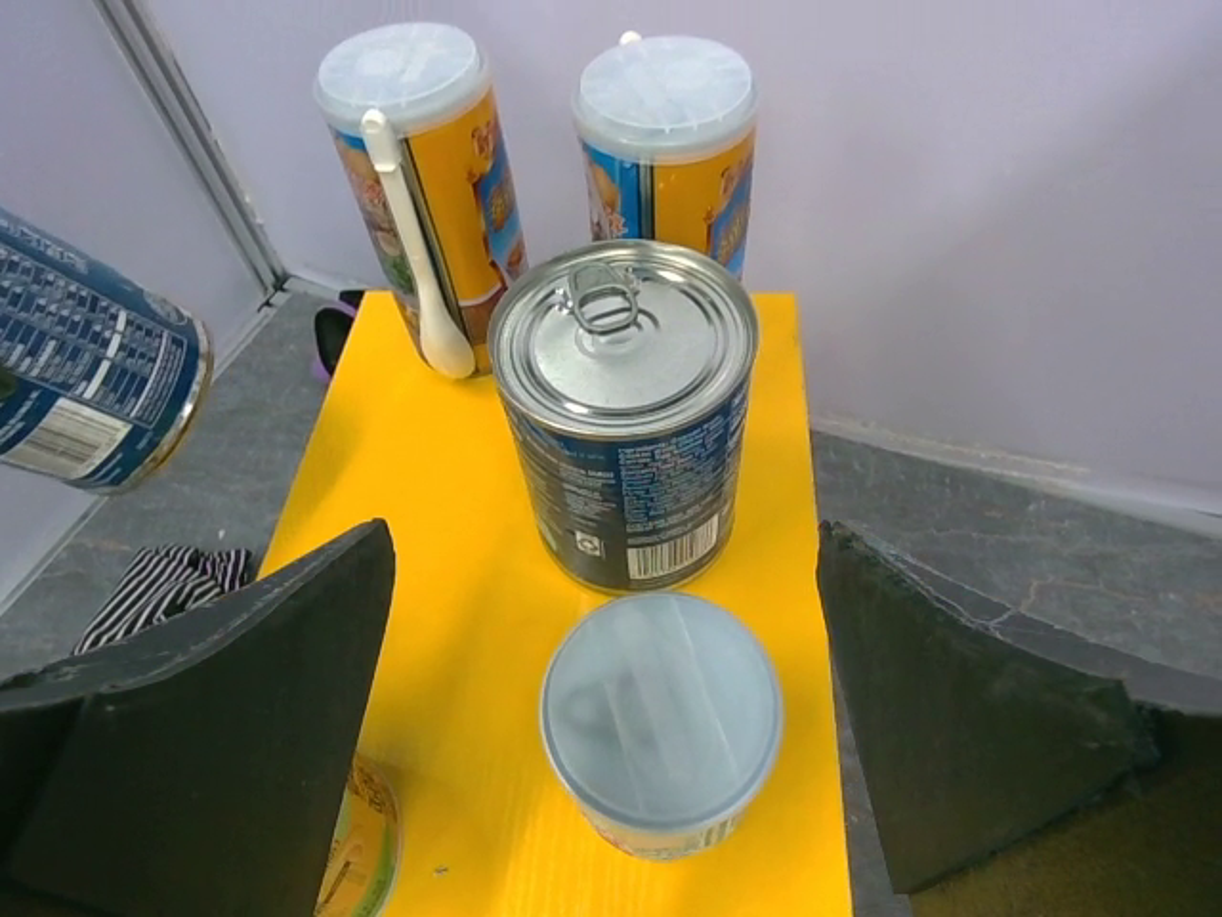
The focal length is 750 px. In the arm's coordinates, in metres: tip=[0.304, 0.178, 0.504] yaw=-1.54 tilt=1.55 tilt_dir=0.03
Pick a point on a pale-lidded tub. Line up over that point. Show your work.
Pale-lidded tub: at (659, 707)
Going straight down, the gripper lands at: (623, 690)
Error right in the picture: about 0.010 m
Error up in the picture: about -0.005 m
Picture right, in the arm's axes = (cos(yaw), sin(yaw)) = (cos(-1.54), sin(-1.54)) = (0.031, -1.000)
Picture up, in the arm's axes = (-sin(yaw), cos(yaw)) = (1.000, 0.031)
Move = error right * picture right + error up * picture up = 0.010 * (0.031, -1.000) + (-0.005) * (1.000, 0.031) = (-0.005, -0.010) m
New position = tip + move = (0.304, 0.178) + (-0.005, -0.010) = (0.299, 0.168) m
Distance to move = sqrt((-0.005)^2 + (-0.010)^2) = 0.011 m
Lined up before moving (within 0.02 m)? 0.011 < 0.02, so yes
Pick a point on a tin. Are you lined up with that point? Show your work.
Tin: at (625, 342)
Going straight down, the gripper lands at: (623, 690)
Error right in the picture: about 0.004 m
Error up in the picture: about 0.099 m
Picture right, in the arm's axes = (cos(yaw), sin(yaw)) = (cos(-1.54), sin(-1.54)) = (0.031, -1.000)
Picture up, in the arm's axes = (-sin(yaw), cos(yaw)) = (1.000, 0.031)
Move = error right * picture right + error up * picture up = 0.004 * (0.031, -1.000) + 0.099 * (1.000, 0.031) = (0.099, -0.001) m
New position = tip + move = (0.304, 0.178) + (0.099, -0.001) = (0.403, 0.177) m
Distance to move = sqrt(0.099^2 + (-0.001)^2) = 0.099 m
Lined up (within 0.02 m)? 0.099 >= 0.02, so no
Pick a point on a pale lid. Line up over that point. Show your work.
Pale lid: at (422, 71)
Going straight down, the gripper lands at: (623, 690)
Error right in the picture: about -0.066 m
Error up in the picture: about 0.202 m
Picture right, in the arm's axes = (cos(yaw), sin(yaw)) = (cos(-1.54), sin(-1.54)) = (0.031, -1.000)
Picture up, in the arm's axes = (-sin(yaw), cos(yaw)) = (1.000, 0.031)
Move = error right * picture right + error up * picture up = -0.066 * (0.031, -1.000) + 0.202 * (1.000, 0.031) = (0.200, 0.072) m
New position = tip + move = (0.304, 0.178) + (0.200, 0.072) = (0.504, 0.250) m
Distance to move = sqrt(0.200^2 + 0.072^2) = 0.213 m
Lined up before moving (within 0.02 m)? 0.213 >= 0.02, so no
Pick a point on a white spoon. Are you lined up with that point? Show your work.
White spoon: at (447, 352)
Going straight down, the gripper lands at: (623, 690)
Error right in the picture: about -0.081 m
Error up in the picture: about 0.176 m
Picture right, in the arm's axes = (cos(yaw), sin(yaw)) = (cos(-1.54), sin(-1.54)) = (0.031, -1.000)
Picture up, in the arm's axes = (-sin(yaw), cos(yaw)) = (1.000, 0.031)
Move = error right * picture right + error up * picture up = -0.081 * (0.031, -1.000) + 0.176 * (1.000, 0.031) = (0.173, 0.086) m
New position = tip + move = (0.304, 0.178) + (0.173, 0.086) = (0.477, 0.264) m
Distance to move = sqrt(0.173^2 + 0.086^2) = 0.193 m
Lined up (within 0.02 m)? 0.193 >= 0.02, so no
